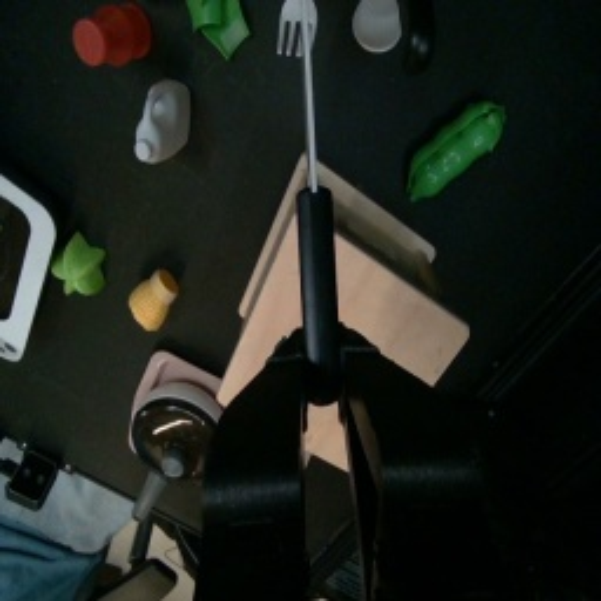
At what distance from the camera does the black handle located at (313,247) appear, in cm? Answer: I'd estimate 11.5 cm.
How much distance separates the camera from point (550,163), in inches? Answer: Maybe 12.8 in.
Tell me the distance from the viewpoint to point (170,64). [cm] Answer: Maybe 30.6 cm.
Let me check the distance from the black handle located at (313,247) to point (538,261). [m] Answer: About 0.345 m, straight-line.
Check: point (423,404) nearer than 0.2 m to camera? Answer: Yes.
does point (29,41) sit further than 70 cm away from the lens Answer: No.
